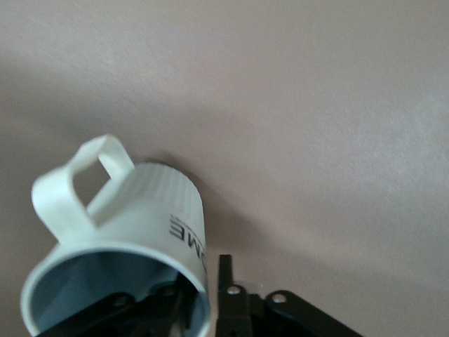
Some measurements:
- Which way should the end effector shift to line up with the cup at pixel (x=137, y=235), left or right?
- left
